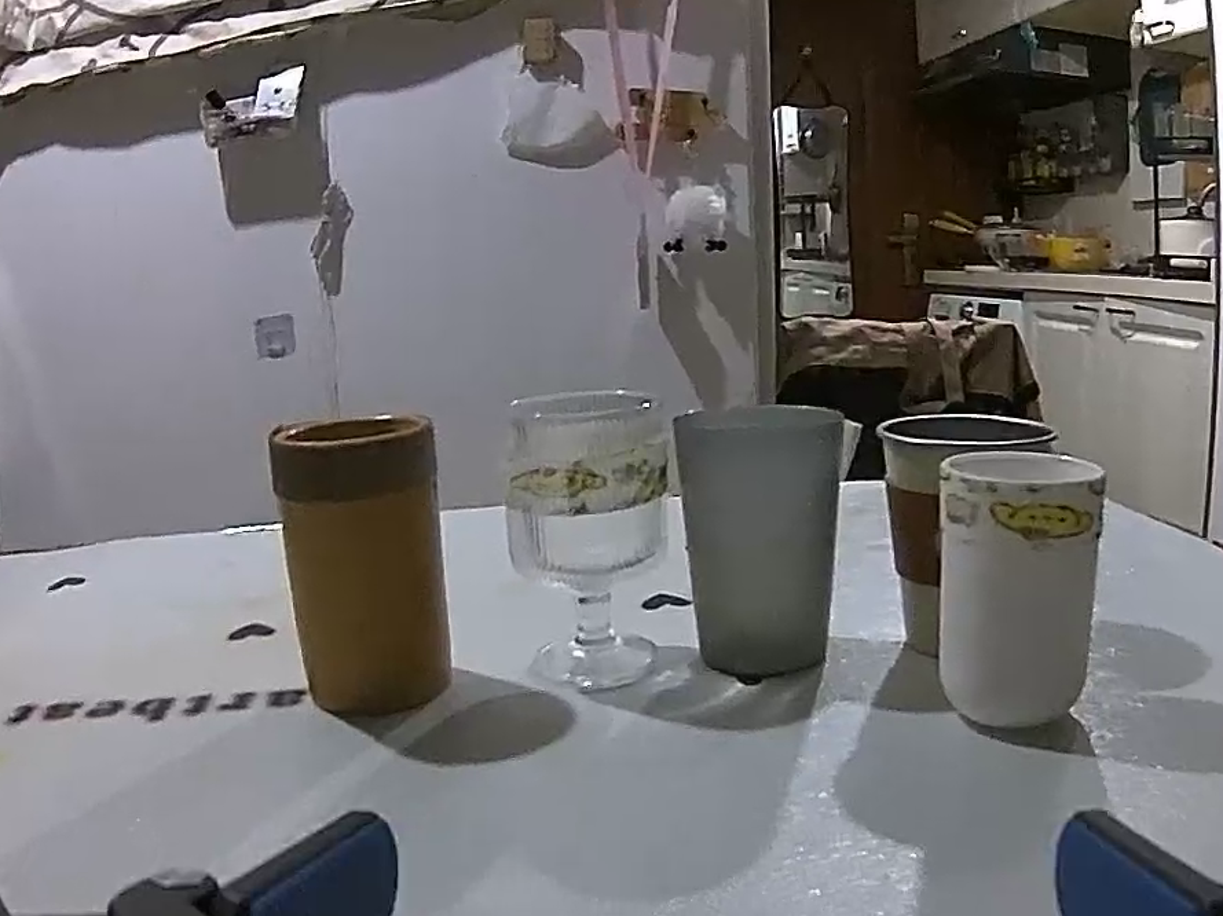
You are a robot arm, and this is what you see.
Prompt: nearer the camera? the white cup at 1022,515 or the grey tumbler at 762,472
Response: the white cup

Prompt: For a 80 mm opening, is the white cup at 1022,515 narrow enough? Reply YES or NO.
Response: YES

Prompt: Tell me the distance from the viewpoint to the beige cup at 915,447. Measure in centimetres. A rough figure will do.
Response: roughly 44 cm

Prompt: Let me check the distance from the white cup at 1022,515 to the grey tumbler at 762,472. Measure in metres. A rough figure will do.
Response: roughly 0.12 m

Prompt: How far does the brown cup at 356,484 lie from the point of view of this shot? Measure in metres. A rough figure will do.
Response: roughly 0.39 m

